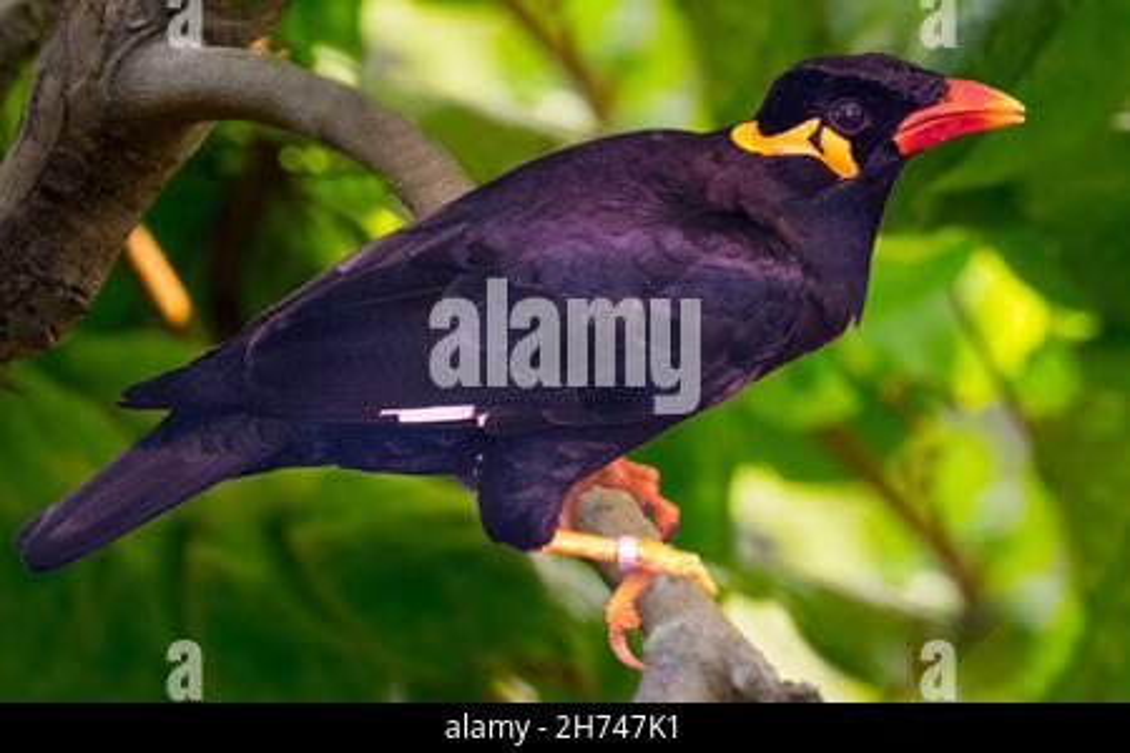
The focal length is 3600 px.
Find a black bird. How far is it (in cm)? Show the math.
Pixel: (553, 244)
Endpoints: (26, 553), (1020, 109)
Apparent size = √((1020 - 26)² + (553 - 109)²) = 1089 px
Real size ≈ 28.0 cm
Depth = focal length × real size / apparent size = 3600 × 28.0 / 1089 = 92.6 cm
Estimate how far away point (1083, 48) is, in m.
1.238
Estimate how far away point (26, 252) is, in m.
1.024
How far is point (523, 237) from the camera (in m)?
0.926
